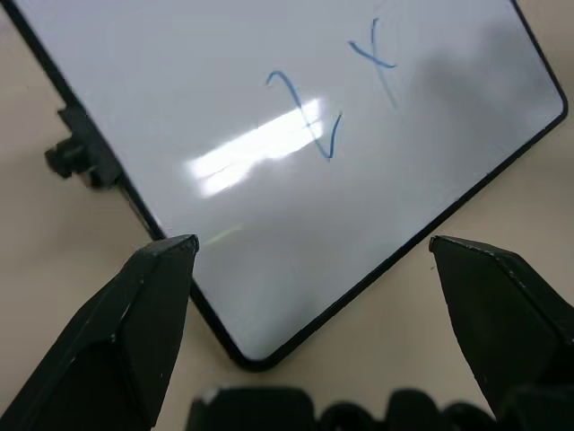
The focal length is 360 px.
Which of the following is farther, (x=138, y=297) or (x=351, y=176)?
(x=351, y=176)

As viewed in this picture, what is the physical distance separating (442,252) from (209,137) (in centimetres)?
10.6

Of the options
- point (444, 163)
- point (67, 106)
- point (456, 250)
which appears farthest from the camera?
point (444, 163)

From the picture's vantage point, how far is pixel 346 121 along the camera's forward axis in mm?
182

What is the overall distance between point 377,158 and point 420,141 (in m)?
0.033

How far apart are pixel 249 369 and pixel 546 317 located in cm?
11.8

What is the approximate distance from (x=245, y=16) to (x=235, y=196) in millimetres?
87

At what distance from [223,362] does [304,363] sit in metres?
0.035

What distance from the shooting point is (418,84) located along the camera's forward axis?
20.5 cm

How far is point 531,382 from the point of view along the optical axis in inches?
2.55

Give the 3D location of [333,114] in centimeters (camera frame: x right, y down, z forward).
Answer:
(2.3, -5.2, 18.0)

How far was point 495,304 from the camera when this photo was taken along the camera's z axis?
75 mm

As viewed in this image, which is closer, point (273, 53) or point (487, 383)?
point (487, 383)

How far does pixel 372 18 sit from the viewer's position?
19.7cm

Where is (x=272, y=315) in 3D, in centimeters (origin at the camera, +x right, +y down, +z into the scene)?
(-0.6, 4.3, 15.5)

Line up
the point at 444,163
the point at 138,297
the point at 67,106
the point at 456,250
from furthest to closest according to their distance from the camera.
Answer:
the point at 444,163
the point at 67,106
the point at 456,250
the point at 138,297

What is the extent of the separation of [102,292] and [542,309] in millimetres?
82

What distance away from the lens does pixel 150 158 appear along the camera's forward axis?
0.146 meters

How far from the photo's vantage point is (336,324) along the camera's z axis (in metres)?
0.163

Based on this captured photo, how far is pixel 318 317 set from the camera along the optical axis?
0.163 meters

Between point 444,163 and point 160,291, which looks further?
point 444,163

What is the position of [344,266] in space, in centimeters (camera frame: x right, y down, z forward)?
(2.8, 2.4, 17.0)

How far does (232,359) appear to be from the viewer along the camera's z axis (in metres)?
0.150
